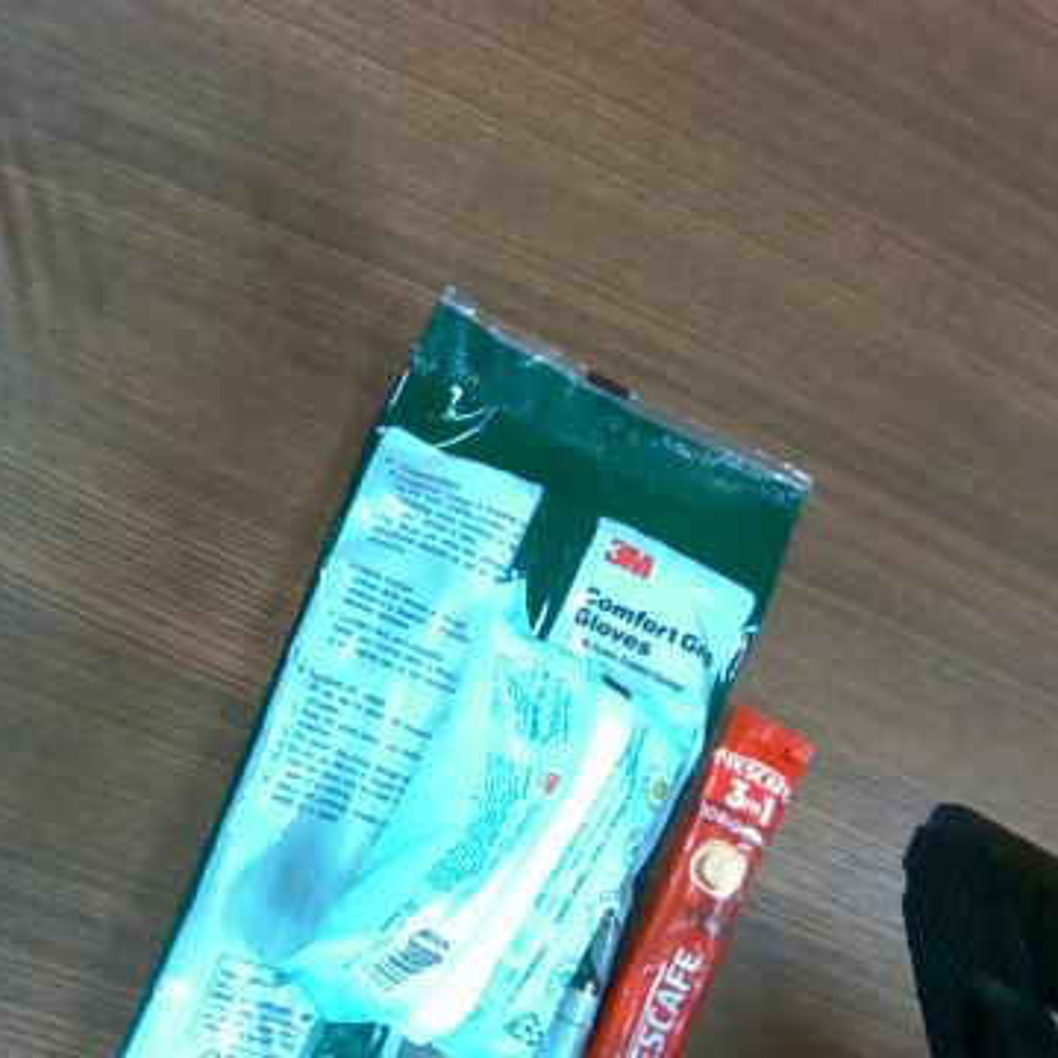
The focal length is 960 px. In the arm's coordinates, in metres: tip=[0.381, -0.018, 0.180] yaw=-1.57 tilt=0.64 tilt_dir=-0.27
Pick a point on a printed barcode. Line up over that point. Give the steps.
Printed barcode: pixel (418, 956)
Going straight down, the gripper lands at: (281, 745)
Offset right in the picture ≈ 0.034 m
Offset up in the picture ≈ -0.051 m
Picture right, in the arm's axes = (cos(yaw), sin(yaw)) = (cos(-1.57), sin(-1.57)) = (0.001, -1.000)
Picture up, in the arm's axes = (-sin(yaw), cos(yaw)) = (1.000, 0.001)
Move = offset right · picture right + offset up · picture up = 0.034 · (0.001, -1.000) + (-0.051) · (1.000, 0.001) = (-0.051, -0.034) m
New position = tip + move = (0.381, -0.018) + (-0.051, -0.034) = (0.330, -0.052) m
Distance to move = √((-0.051)² + (-0.034)²) = 0.061 m
Already lined up (within 0.02 m)? 0.061 ≥ 0.02, so no
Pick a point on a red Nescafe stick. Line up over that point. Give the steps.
Red Nescafe stick: pixel (653, 1000)
Going straight down, the gripper lands at: (281, 745)
Offset right in the picture ≈ 0.114 m
Offset up in the picture ≈ -0.075 m
Picture right, in the arm's axes = (cos(yaw), sin(yaw)) = (cos(-1.57), sin(-1.57)) = (0.001, -1.000)
Picture up, in the arm's axes = (-sin(yaw), cos(yaw)) = (1.000, 0.001)
Move = offset right · picture right + offset up · picture up = 0.114 · (0.001, -1.000) + (-0.075) · (1.000, 0.001) = (-0.075, -0.114) m
New position = tip + move = (0.381, -0.018) + (-0.075, -0.114) = (0.306, -0.132) m
Distance to move = √((-0.075)² + (-0.114)²) = 0.136 m
Already lined up (within 0.02 m)? 0.136 ≥ 0.02, so no
